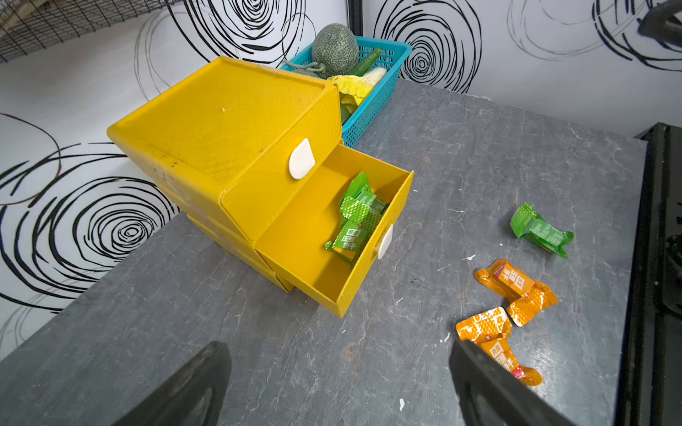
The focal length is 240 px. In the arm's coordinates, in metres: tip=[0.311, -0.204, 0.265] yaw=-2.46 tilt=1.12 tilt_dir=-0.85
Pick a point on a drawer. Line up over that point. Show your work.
Drawer: at (306, 225)
Spot straight below the gripper: (358, 389)
Error right in the image: about -0.061 m
Error up in the image: about 0.180 m
Image right, in the arm's axes = (cos(yaw), sin(yaw)) = (cos(-2.46), sin(-2.46)) = (-0.777, -0.630)
Image up, in the arm's axes = (-sin(yaw), cos(yaw)) = (0.630, -0.777)
Move = error right * image right + error up * image up = -0.061 * (-0.777, -0.630) + 0.180 * (0.630, -0.777) = (0.161, -0.101) m
New position = tip + move = (0.311, -0.204) + (0.161, -0.101) = (0.472, -0.305) m
Length of the move = sqrt(0.161^2 + (-0.101)^2) = 0.190 m
Lined up already (within 0.02 m)? 0.190 >= 0.02, so no
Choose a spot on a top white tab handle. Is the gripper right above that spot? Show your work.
Top white tab handle: at (302, 160)
Spot straight below the gripper: (358, 389)
Error right in the image: about -0.045 m
Error up in the image: about 0.186 m
Image right, in the arm's axes = (cos(yaw), sin(yaw)) = (cos(-2.46), sin(-2.46)) = (-0.777, -0.630)
Image up, in the arm's axes = (-sin(yaw), cos(yaw)) = (0.630, -0.777)
Move = error right * image right + error up * image up = -0.045 * (-0.777, -0.630) + 0.186 * (0.630, -0.777) = (0.152, -0.116) m
New position = tip + move = (0.311, -0.204) + (0.152, -0.116) = (0.463, -0.320) m
Length of the move = sqrt(0.152^2 + (-0.116)^2) = 0.191 m
Lined up (within 0.02 m)? 0.191 >= 0.02, so no
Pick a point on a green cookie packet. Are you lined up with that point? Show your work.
Green cookie packet: at (531, 228)
Spot straight below the gripper: (358, 389)
Error right in the image: about 0.285 m
Error up in the image: about 0.192 m
Image right, in the arm's axes = (cos(yaw), sin(yaw)) = (cos(-2.46), sin(-2.46)) = (-0.777, -0.630)
Image up, in the arm's axes = (-sin(yaw), cos(yaw)) = (0.630, -0.777)
Move = error right * image right + error up * image up = 0.285 * (-0.777, -0.630) + 0.192 * (0.630, -0.777) = (-0.100, -0.329) m
New position = tip + move = (0.311, -0.204) + (-0.100, -0.329) = (0.211, -0.533) m
Length of the move = sqrt((-0.100)^2 + (-0.329)^2) = 0.344 m
Lined up (within 0.02 m)? 0.344 >= 0.02, so no
